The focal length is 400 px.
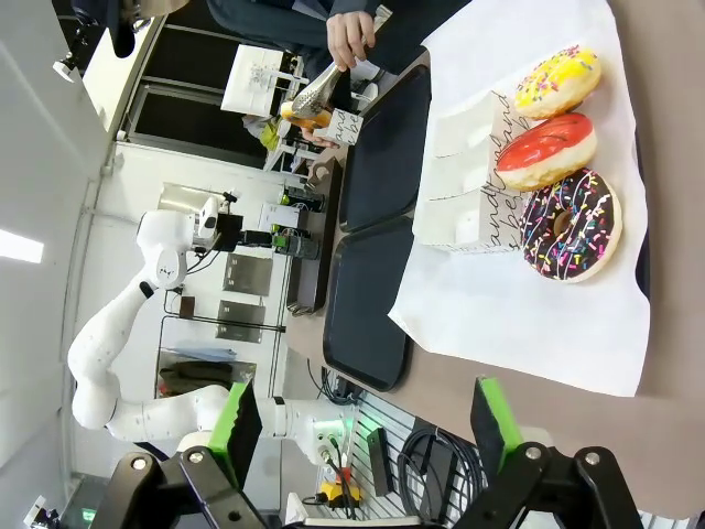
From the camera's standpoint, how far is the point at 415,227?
47.0cm

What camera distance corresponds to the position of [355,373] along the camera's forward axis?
0.670 m

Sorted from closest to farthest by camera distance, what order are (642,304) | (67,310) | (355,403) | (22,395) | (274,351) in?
(642,304), (355,403), (22,395), (67,310), (274,351)

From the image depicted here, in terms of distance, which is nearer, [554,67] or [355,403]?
[554,67]

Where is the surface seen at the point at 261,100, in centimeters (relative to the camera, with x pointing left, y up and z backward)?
(59.1, 122.4, -257.5)

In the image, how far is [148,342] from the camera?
3145mm

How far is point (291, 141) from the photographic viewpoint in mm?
2804

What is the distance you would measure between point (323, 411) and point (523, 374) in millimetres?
730

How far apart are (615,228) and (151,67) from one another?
12.199ft

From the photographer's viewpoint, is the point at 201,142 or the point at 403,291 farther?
the point at 201,142

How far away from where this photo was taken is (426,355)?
0.504 m

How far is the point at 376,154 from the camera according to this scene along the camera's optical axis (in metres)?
0.736

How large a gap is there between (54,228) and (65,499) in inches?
97.39

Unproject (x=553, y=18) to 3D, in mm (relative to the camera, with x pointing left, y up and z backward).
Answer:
(-215, 269, -317)

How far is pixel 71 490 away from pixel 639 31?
4390 mm

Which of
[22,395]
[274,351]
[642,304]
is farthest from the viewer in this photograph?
[274,351]

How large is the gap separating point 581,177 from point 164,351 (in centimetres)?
350.0

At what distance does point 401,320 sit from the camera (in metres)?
0.467

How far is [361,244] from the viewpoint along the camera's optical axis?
0.746 metres

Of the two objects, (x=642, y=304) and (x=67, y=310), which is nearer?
(x=642, y=304)

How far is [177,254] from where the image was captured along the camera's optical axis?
32.02 inches

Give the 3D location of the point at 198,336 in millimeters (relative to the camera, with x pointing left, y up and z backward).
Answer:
(1282, -517, -3306)

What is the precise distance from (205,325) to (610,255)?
341.3 centimetres
